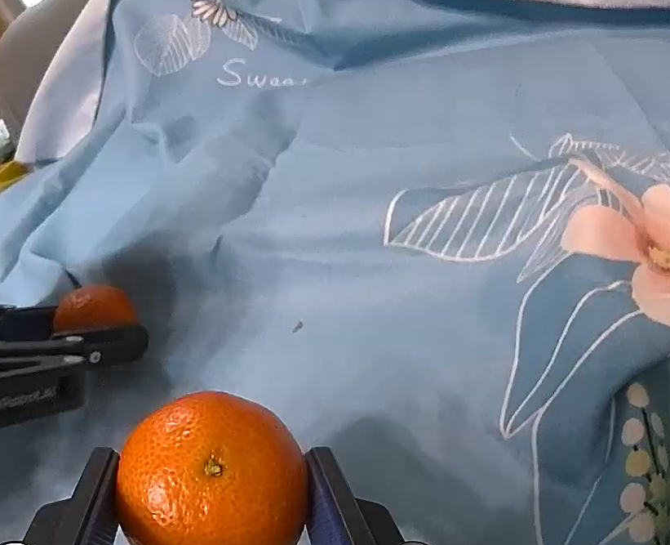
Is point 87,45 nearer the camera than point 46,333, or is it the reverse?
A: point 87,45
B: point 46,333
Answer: B
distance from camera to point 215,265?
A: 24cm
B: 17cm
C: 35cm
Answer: A
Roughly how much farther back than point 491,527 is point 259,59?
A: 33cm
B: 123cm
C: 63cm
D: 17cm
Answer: A
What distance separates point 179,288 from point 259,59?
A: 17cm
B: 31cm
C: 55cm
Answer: B
